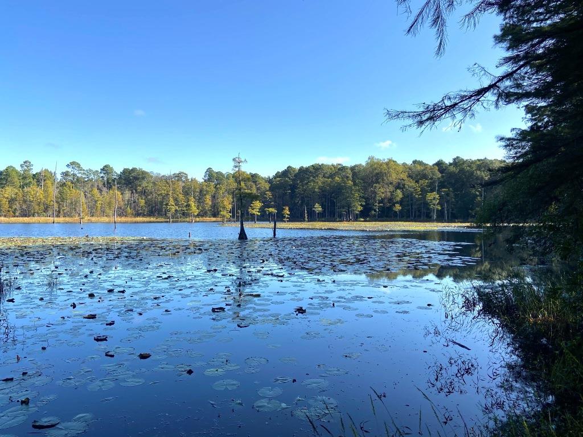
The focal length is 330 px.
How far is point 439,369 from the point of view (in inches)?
201

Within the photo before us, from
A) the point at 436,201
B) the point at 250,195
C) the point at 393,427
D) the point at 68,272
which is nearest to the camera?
the point at 393,427

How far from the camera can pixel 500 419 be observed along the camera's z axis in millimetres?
3805

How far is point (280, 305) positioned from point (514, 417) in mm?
5655

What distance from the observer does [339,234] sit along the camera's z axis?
136ft

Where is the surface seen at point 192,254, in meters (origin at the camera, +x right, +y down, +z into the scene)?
(-6.08, 2.19, 20.20)

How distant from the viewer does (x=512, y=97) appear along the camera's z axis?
4.36m

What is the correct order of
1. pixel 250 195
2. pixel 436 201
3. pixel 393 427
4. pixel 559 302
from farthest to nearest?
pixel 436 201
pixel 250 195
pixel 559 302
pixel 393 427

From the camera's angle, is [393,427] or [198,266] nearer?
[393,427]

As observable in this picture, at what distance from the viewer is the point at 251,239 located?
33.3 metres

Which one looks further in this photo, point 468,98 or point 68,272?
point 68,272

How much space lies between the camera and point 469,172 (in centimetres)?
6788

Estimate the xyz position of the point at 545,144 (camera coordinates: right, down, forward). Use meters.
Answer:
(3.30, -0.96, 4.26)

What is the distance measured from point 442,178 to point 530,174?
74.4 metres

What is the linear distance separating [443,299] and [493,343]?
3.24 meters

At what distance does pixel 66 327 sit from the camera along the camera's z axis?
22.1 ft

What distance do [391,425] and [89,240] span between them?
32.0m

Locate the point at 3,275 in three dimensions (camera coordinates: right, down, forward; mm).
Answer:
(-10803, 2126, 12312)

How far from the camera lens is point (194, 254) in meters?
20.2

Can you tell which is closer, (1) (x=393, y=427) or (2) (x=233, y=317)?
(1) (x=393, y=427)

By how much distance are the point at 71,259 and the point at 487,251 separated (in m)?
24.8

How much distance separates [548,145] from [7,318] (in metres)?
10.6

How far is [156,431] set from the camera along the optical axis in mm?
3521
